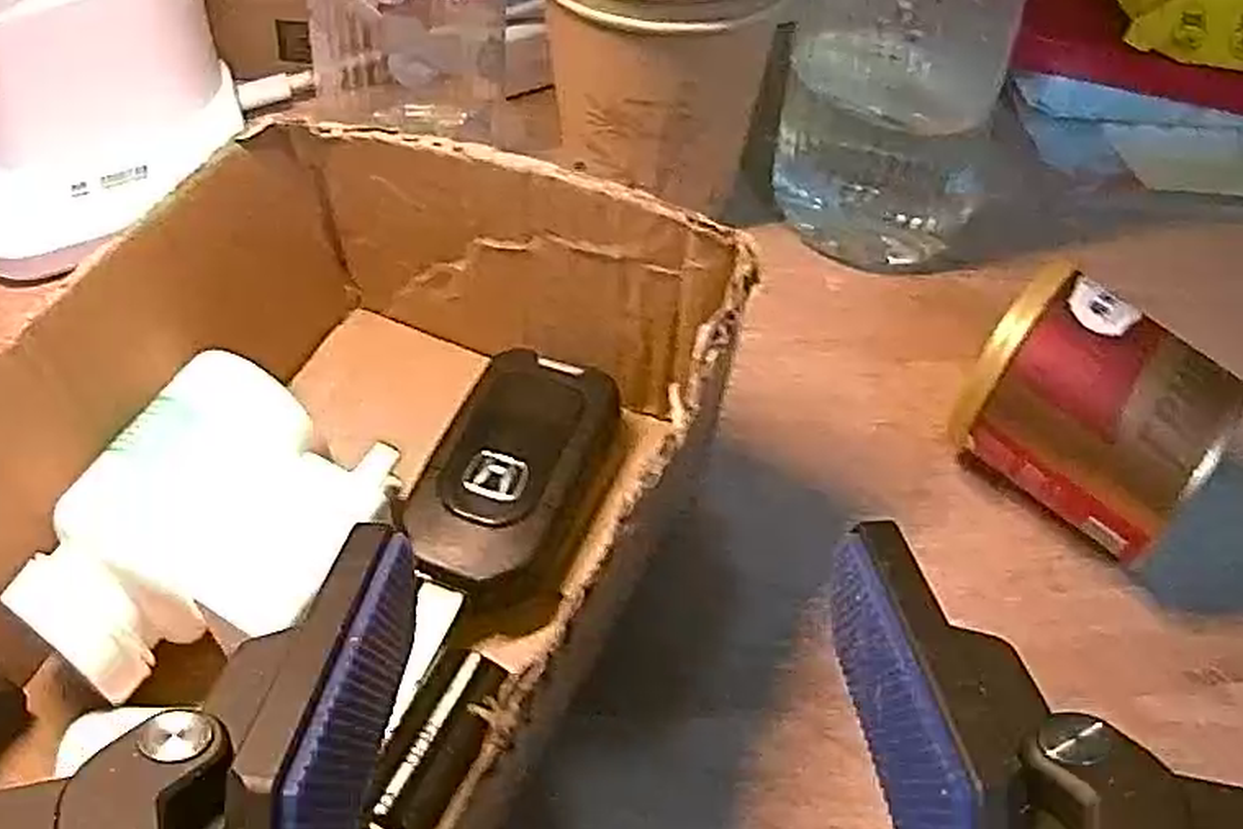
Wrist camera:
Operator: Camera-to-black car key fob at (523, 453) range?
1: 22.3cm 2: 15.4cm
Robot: 1
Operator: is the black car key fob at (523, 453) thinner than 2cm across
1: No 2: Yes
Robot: 1
